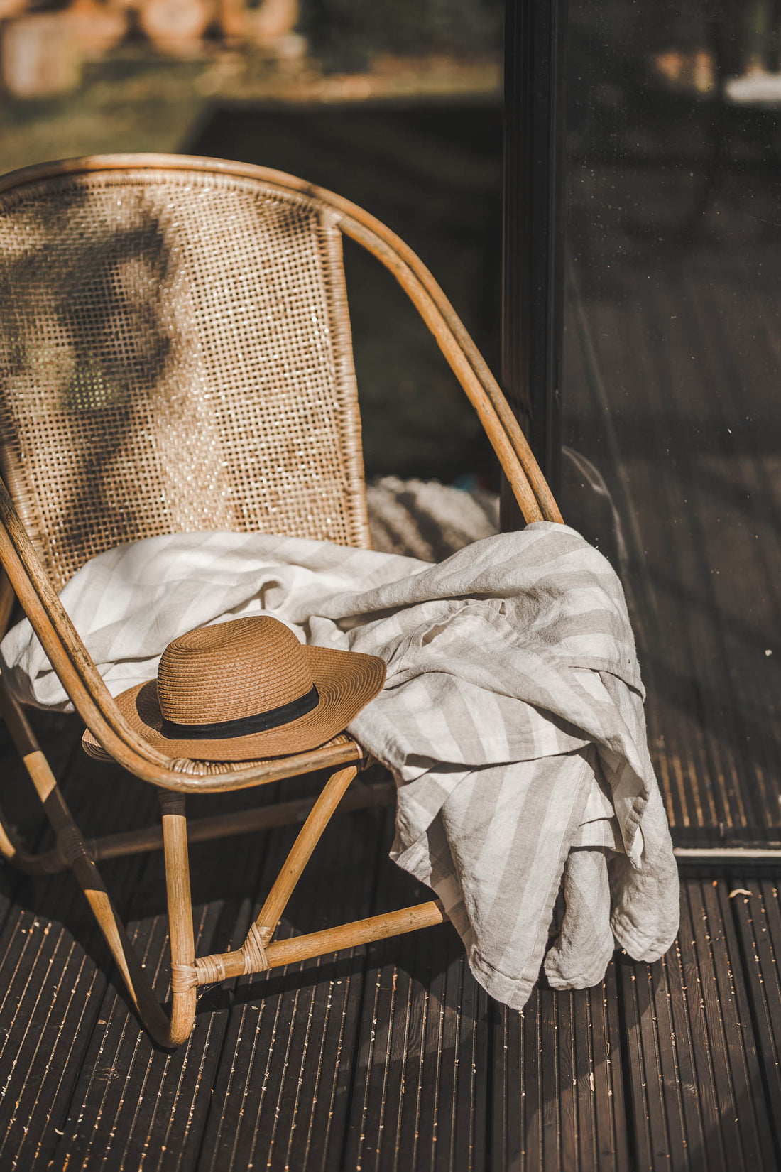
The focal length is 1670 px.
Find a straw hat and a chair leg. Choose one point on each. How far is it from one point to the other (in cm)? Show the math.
Straw hat: at (250, 694), depth: about 212.3 cm
Chair leg: at (179, 914), depth: about 211.2 cm
Gap in the image plane: about 29.1 cm
Depth gap = 212.3 - 211.2 = 1.1 cm
Total distance = sqrt(gap in the image plane^2 + depth gap^2) = sqrt(29.1^2 + 1.1^2) = 29.1 cm
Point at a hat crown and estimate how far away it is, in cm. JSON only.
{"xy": [232, 672], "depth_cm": 211.6}
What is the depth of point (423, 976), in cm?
238.4
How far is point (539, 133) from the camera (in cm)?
231.2
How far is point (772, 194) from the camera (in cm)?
233.8
